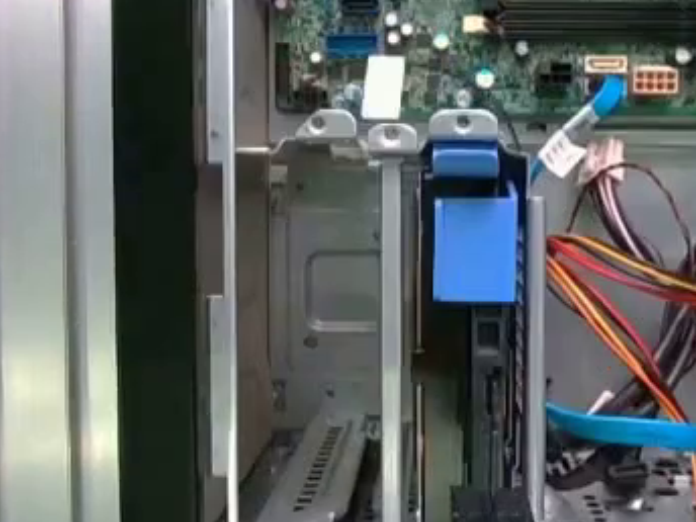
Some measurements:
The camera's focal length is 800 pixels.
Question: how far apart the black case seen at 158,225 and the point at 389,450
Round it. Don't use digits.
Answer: three inches

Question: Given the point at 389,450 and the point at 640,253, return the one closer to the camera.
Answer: the point at 389,450

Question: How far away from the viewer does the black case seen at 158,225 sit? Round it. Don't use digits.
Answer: seven inches

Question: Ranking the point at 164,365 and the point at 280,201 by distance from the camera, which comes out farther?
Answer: the point at 280,201

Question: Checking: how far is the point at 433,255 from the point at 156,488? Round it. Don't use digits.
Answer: three inches

